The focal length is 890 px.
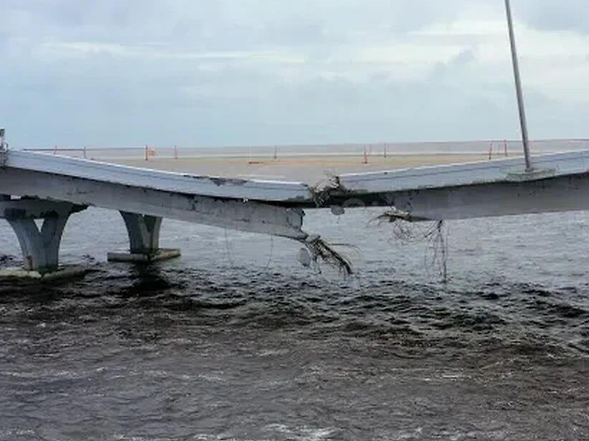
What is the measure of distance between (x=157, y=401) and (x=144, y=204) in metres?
13.8

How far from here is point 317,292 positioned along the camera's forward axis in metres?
33.7

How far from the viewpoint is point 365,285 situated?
3539 centimetres

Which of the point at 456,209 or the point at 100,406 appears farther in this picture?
the point at 456,209

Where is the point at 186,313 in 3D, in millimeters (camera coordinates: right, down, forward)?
(-3676, 3181, 30353)

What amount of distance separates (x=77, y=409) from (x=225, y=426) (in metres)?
3.57

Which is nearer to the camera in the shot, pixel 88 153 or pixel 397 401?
pixel 397 401

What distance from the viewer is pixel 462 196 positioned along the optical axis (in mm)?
26391

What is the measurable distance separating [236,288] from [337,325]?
28.3 feet

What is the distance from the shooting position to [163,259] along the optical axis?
44215mm

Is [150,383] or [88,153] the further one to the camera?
[88,153]

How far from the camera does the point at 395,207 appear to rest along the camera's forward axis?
27.5m

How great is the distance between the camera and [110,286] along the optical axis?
36.7 m

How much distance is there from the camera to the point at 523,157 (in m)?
24.3

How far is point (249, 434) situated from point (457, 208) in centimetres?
1199

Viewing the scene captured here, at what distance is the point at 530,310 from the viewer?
2945 cm

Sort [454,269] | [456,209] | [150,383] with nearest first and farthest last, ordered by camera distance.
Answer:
[150,383] < [456,209] < [454,269]

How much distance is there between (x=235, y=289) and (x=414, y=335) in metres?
10.9

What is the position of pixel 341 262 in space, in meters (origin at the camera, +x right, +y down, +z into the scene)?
(1.53, 1.38, 28.79)

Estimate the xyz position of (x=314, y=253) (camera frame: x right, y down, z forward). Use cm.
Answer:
(66, 107, 2866)

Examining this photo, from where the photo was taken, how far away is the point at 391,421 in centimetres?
1765

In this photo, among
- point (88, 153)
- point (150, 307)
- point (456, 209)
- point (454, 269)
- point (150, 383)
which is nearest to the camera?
point (150, 383)

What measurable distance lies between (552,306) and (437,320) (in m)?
4.63
